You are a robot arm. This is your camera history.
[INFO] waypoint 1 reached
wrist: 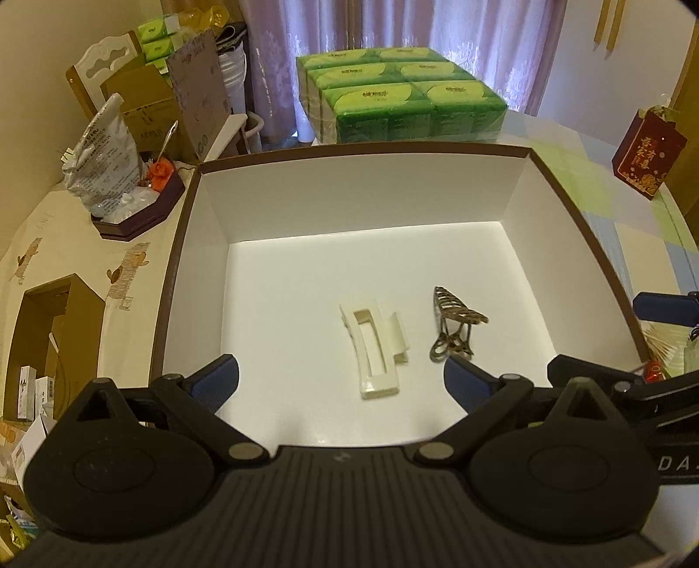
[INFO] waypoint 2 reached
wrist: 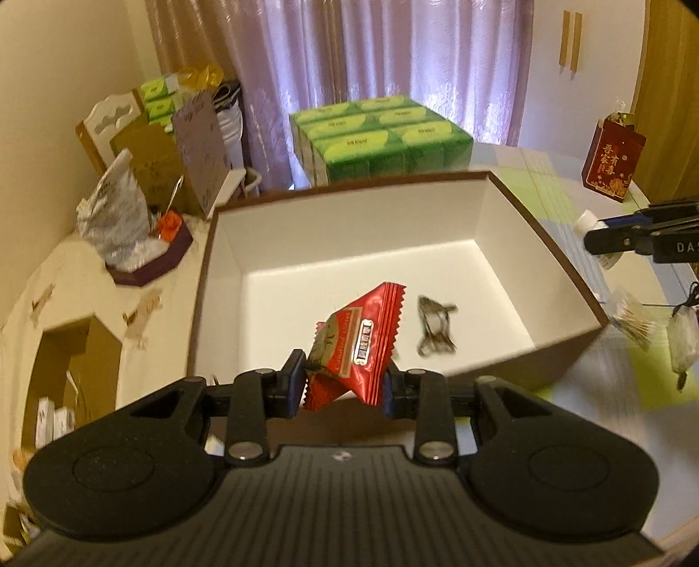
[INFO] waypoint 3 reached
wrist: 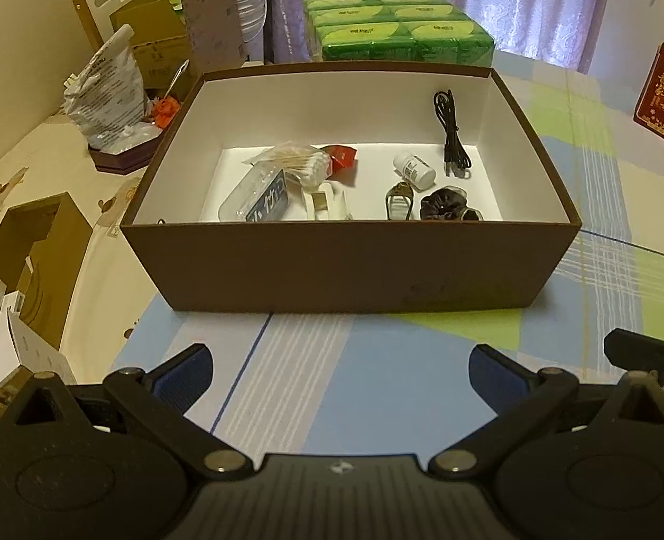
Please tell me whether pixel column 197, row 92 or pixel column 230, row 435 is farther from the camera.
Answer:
Pixel column 197, row 92.
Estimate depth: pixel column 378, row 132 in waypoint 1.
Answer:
37.4 centimetres.
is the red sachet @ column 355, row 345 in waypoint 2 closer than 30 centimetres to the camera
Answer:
Yes.
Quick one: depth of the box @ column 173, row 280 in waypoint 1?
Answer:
20.5 centimetres.
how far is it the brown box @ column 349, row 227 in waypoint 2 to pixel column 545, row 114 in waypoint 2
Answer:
122.1 centimetres.
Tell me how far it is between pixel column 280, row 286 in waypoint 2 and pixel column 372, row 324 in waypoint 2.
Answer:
30.6 centimetres.
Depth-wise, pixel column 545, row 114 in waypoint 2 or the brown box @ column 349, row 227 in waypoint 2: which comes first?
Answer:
The brown box @ column 349, row 227 in waypoint 2.
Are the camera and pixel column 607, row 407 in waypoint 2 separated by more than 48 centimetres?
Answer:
No.
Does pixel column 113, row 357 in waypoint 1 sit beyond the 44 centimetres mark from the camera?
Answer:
Yes.
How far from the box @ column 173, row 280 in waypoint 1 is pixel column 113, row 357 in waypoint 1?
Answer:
55.2 centimetres.
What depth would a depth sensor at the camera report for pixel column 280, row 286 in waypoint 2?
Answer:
41.5 centimetres.
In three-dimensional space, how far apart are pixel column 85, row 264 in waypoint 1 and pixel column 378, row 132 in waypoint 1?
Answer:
85.3 centimetres.
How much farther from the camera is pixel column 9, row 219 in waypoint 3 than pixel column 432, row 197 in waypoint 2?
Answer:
31.8 centimetres.
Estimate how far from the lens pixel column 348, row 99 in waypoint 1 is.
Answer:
36.5 centimetres.
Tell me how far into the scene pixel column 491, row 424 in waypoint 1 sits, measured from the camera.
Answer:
6.7 centimetres.
